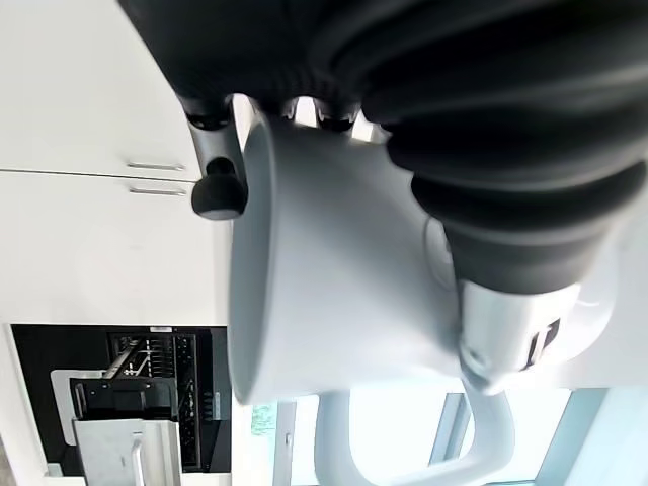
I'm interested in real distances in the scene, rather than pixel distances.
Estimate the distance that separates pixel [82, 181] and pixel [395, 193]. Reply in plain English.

Estimated: 86.9 cm.

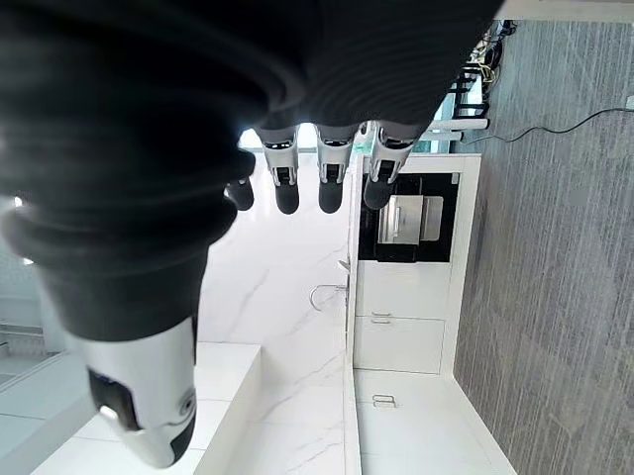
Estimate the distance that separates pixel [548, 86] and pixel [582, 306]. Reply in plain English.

Estimated: 90.8 cm.

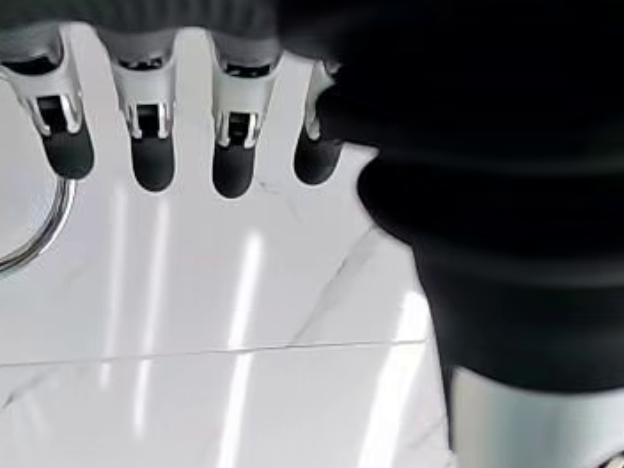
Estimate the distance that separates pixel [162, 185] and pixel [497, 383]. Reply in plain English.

Estimated: 15.5 cm.

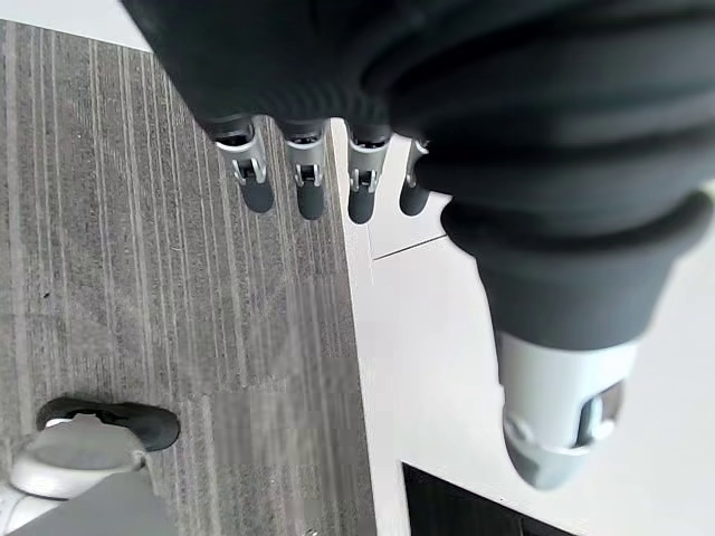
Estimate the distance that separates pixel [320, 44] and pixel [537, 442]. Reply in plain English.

Estimated: 8.0 cm.

